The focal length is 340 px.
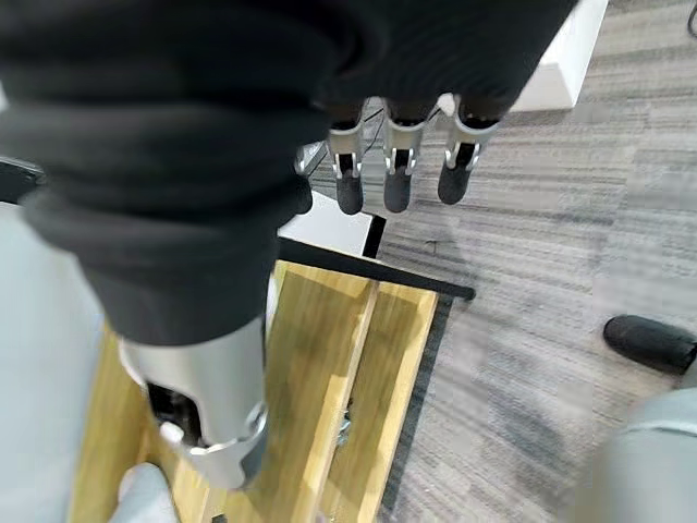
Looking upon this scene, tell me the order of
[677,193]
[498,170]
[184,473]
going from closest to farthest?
[184,473] < [677,193] < [498,170]

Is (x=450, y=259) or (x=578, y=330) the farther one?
(x=450, y=259)

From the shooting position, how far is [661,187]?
528 millimetres

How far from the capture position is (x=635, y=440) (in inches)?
6.77

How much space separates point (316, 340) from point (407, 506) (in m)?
0.46

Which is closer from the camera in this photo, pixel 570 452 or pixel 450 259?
pixel 570 452

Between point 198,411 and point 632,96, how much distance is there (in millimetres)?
795

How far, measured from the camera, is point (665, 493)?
5.64 inches

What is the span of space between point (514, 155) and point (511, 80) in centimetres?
71.8

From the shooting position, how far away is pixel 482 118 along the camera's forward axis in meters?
0.11

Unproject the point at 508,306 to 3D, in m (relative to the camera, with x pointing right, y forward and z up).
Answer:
(0.335, 0.654, -0.054)

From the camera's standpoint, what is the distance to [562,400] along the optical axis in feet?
1.89

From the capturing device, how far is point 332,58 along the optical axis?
5.5 centimetres

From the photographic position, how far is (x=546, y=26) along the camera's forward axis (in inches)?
2.44

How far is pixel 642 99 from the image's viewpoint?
21.91 inches

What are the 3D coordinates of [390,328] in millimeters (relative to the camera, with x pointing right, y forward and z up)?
(119, 686, -101)

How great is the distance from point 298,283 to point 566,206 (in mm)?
493

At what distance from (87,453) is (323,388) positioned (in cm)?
35.2

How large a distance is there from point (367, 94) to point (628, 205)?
677mm

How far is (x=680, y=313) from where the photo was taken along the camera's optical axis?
1.632ft

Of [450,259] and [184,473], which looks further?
[450,259]

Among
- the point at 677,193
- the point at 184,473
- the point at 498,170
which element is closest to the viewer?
the point at 184,473

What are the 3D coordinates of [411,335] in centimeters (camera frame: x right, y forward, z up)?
(15.6, 66.8, -11.1)
